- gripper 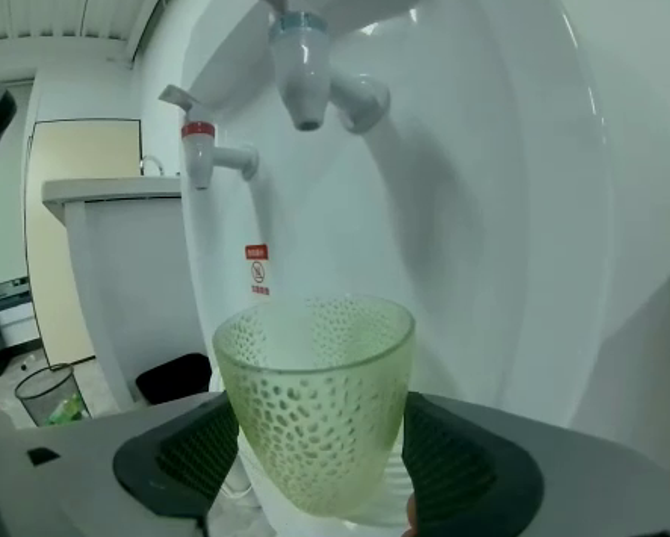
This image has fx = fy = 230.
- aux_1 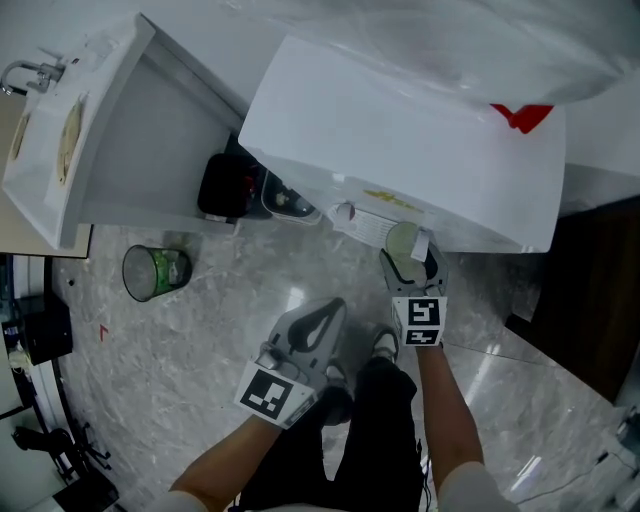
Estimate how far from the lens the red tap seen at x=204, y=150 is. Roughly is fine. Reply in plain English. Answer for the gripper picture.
Seen from the camera, the red tap seen at x=204, y=150 lies at a depth of 0.13m.
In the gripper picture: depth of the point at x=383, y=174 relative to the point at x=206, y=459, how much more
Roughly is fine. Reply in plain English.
The point at x=383, y=174 is more remote from the camera than the point at x=206, y=459 by 0.06m.
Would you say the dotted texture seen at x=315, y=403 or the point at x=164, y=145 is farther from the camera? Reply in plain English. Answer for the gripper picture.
Of the dotted texture seen at x=315, y=403 and the point at x=164, y=145, the more distant from the viewpoint is the point at x=164, y=145.
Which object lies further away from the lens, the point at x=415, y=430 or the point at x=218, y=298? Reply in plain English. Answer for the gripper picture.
Comparing the point at x=218, y=298 and the point at x=415, y=430, the more distant object is the point at x=218, y=298.
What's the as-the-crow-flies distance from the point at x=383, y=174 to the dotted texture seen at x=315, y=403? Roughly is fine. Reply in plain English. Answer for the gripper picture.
Taking depth into account, the point at x=383, y=174 and the dotted texture seen at x=315, y=403 are 0.11m apart.
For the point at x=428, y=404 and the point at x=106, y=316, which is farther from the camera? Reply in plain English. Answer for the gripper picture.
Between the point at x=428, y=404 and the point at x=106, y=316, the object deeper in the scene is the point at x=106, y=316.
